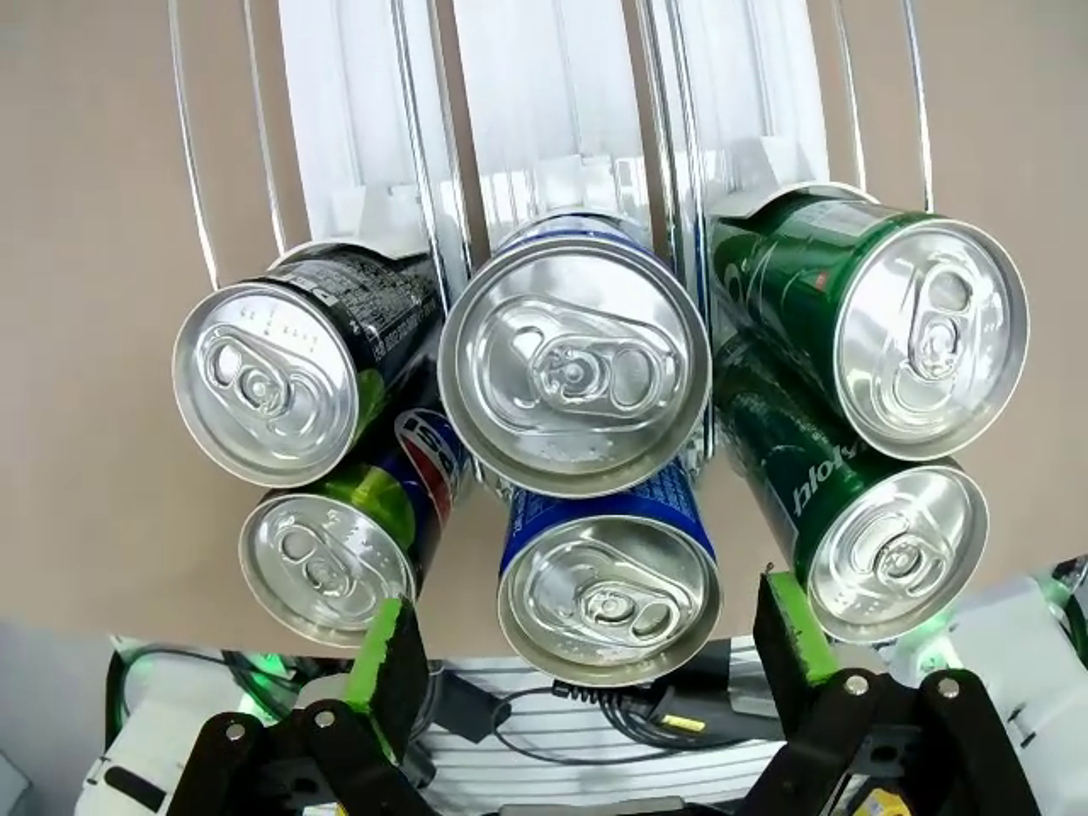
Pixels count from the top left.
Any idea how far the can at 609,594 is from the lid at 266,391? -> Approximately 0.091 meters.
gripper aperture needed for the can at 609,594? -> Around 0.049 meters across.
